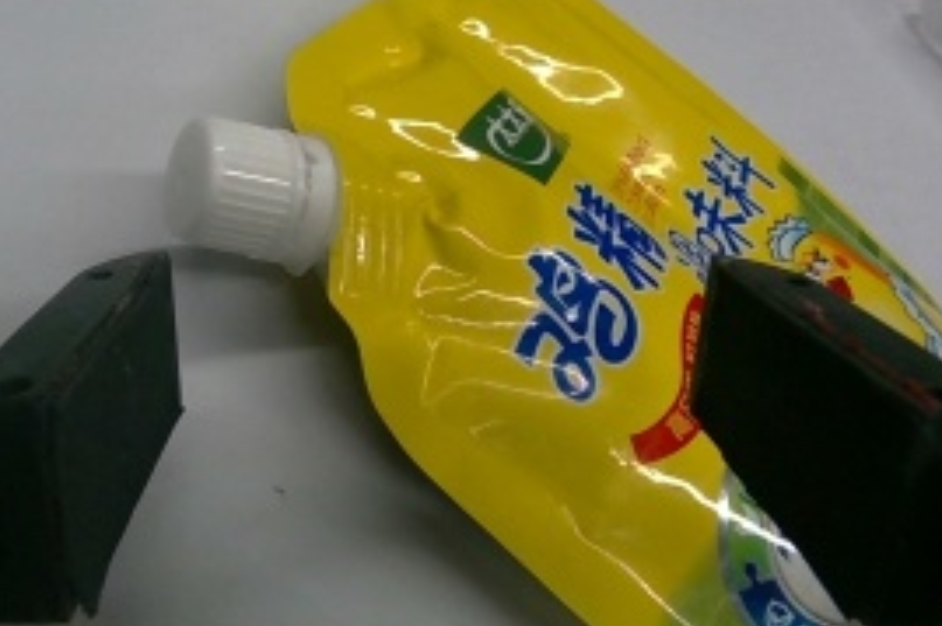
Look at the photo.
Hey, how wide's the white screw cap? 3.0 cm
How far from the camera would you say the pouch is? 13.2 cm
